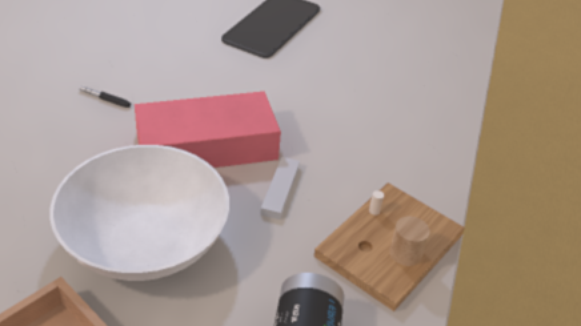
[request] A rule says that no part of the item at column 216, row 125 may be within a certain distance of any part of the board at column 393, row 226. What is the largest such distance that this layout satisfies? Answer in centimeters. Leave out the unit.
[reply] 11.1
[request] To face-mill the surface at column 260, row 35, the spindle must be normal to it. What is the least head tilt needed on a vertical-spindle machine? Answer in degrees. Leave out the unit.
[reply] 0
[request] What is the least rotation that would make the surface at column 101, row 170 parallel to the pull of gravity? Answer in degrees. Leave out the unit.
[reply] 25
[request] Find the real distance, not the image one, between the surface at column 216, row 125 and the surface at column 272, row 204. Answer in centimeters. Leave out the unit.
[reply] 10.6
